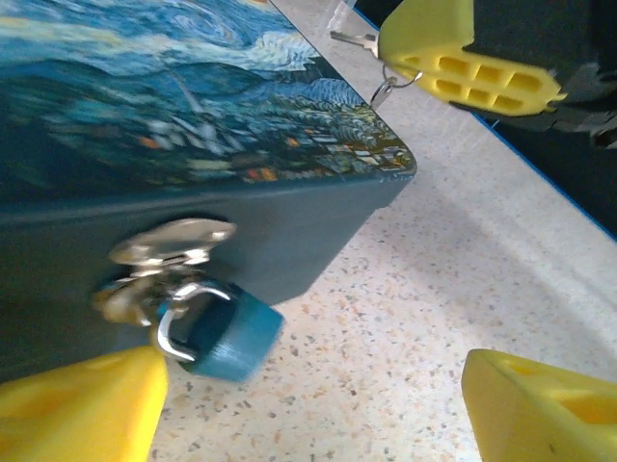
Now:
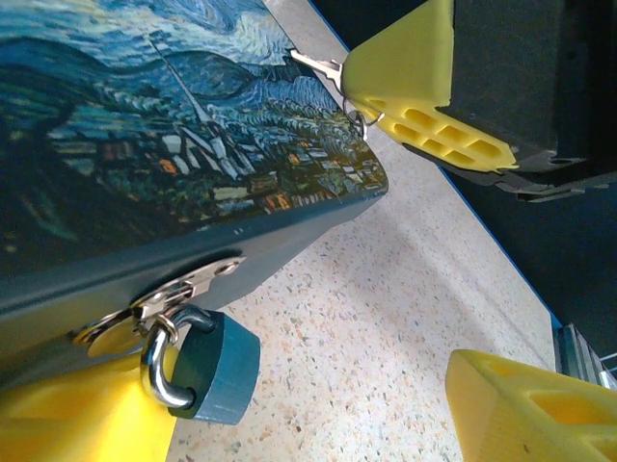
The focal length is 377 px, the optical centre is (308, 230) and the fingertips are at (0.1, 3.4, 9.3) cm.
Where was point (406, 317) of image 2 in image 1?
[478, 300]
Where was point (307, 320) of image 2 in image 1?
[363, 298]
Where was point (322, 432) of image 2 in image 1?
[379, 398]
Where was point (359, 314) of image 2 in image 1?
[421, 295]
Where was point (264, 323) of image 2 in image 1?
[319, 299]
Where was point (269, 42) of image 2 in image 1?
[290, 53]
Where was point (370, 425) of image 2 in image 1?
[434, 399]
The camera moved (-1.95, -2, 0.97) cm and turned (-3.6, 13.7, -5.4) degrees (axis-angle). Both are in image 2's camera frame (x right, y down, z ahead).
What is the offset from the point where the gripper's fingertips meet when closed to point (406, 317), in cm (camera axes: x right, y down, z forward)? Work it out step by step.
Match in image 1: (478, 300)
Lens distortion: small
Corrected for the turn = (478, 300) rotated by (3.6, -13.7, 5.4) degrees = (372, 282)
Shift in y = 282 - 317 = -35 px
Pixels from centre = 282 - 230 = 52 px
Depth = (focal length * move down - pixels from centre * move ahead) / shift = (377 * (-2) - 52 * 0.97) / (-35) = (-754 - 50.44) / (-35) = -804.44 / (-35) = 23.0 cm
Right of the camera = (x - centre x) * depth / focal length = (406 - 308) * 23.0 / 377 = 6.0 cm
Down from the camera = (y - centre y) * depth / focal length = (317 - 230) * 23.0 / 377 = 5.3 cm
Offset = (right, down, depth) - fingertips = (6.0, 5.3, 23.0) - (0.1, 3.4, 9.3) = (5.9, 1.9, 13.7) cm
Between the fingers? no
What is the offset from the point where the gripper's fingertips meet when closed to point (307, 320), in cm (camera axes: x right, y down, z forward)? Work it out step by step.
Match in image 1: (363, 298)
Lens distortion: small
Corrected for the turn = (363, 298) rotated by (3.6, -13.7, 5.4) degrees = (267, 274)
Shift in y = 274 - 320 = -46 px
Pixels from centre = 274 - 230 = 44 px
Depth = (focal length * move down - pixels from centre * move ahead) / shift = (377 * (-2) - 44 * 0.97) / (-46) = (-754 - 42.68) / (-46) = -796.68 / (-46) = 17.3 cm
Right of the camera = (x - centre x) * depth / focal length = (307 - 308) * 17.3 / 377 = 0.0 cm
Down from the camera = (y - centre y) * depth / focal length = (320 - 230) * 17.3 / 377 = 4.1 cm
Offset = (right, down, depth) - fingertips = (0.0, 4.1, 17.3) - (0.1, 3.4, 9.3) = (-0.1, 0.7, 8.0) cm
Between the fingers? no
